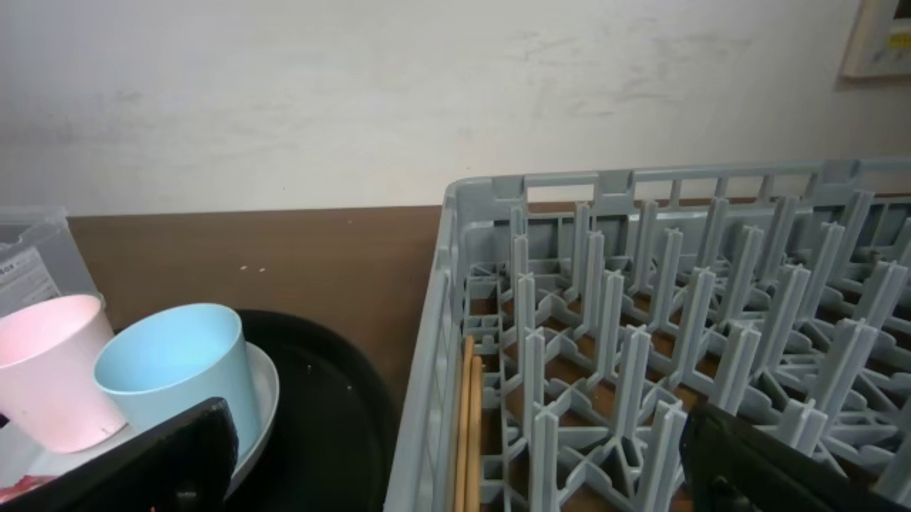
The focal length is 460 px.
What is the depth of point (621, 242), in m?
0.440
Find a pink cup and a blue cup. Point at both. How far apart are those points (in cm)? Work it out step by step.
Pink cup: pixel (80, 424), depth ≈ 28.5 cm
Blue cup: pixel (172, 363), depth ≈ 28.5 cm
Offset across the image ≈ 7.0 cm
Depth offset = 28.5 - 28.5 = 0.0 cm
Distance = sqrt(offset across the image^2 + depth offset^2) = sqrt(7.0^2 + 0.0^2) = 7.0 cm
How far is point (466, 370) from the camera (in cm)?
31.2
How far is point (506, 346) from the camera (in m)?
0.352
